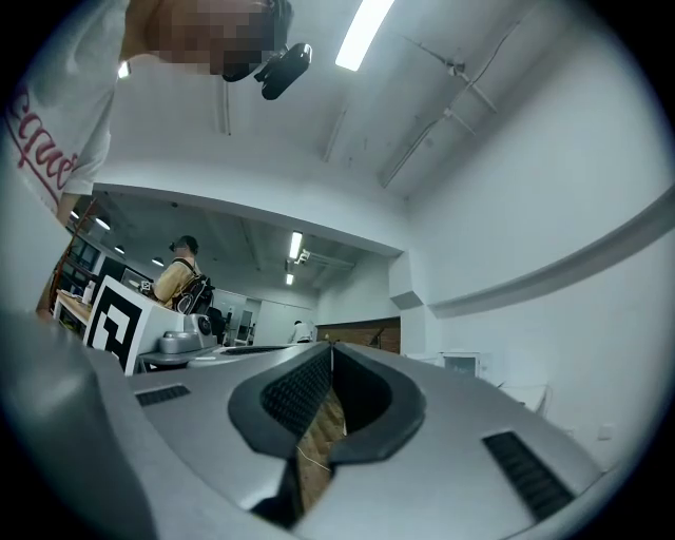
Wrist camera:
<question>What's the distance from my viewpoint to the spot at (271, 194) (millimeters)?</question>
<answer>1519</answer>
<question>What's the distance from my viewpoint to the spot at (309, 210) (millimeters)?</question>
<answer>1613</answer>
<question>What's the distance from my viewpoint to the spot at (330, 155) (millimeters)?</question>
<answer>1877</answer>
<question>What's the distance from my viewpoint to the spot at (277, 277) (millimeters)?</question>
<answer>6052</answer>
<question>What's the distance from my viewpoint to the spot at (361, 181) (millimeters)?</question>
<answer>2075</answer>
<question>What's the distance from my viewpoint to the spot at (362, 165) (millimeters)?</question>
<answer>2099</answer>
